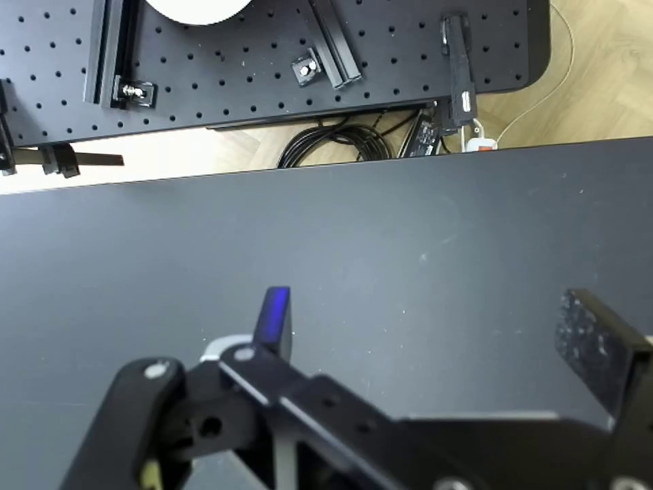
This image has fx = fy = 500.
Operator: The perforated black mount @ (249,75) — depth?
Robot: 0.503 m
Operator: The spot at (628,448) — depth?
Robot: 0.076 m
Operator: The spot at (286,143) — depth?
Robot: 1.343 m
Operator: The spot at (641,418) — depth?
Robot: 0.086 m
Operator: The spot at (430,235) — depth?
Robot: 0.600 m
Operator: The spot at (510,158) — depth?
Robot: 0.573 m
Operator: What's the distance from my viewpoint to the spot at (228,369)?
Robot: 0.109 m
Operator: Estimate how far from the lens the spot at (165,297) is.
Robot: 0.657 m
